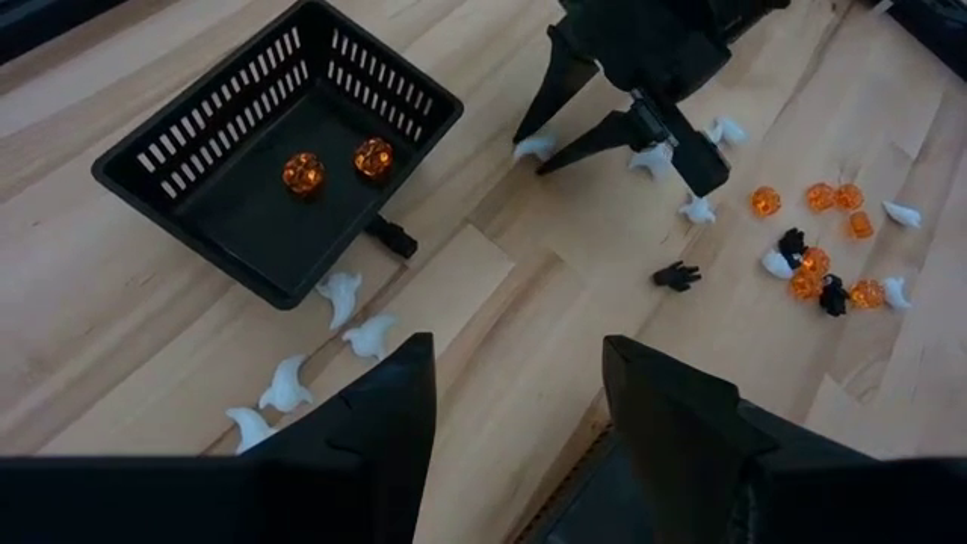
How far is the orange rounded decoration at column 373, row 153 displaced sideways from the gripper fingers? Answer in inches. It comes to 3.2 inches to the left.
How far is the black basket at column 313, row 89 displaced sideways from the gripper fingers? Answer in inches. It comes to 4.9 inches to the left.
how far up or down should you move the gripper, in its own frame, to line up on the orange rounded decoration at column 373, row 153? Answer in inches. Go 0.9 inches up.
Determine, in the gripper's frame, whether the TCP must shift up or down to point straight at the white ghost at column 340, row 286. It's down in the gripper's frame.
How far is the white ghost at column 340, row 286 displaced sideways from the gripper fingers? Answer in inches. It comes to 3.8 inches to the left.
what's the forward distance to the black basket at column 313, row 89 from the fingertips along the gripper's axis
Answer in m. The black basket at column 313, row 89 is 0.245 meters ahead.
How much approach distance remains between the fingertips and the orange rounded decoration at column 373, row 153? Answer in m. About 0.219 meters along the axis.
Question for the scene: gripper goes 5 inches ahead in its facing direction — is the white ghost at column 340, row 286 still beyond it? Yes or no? yes
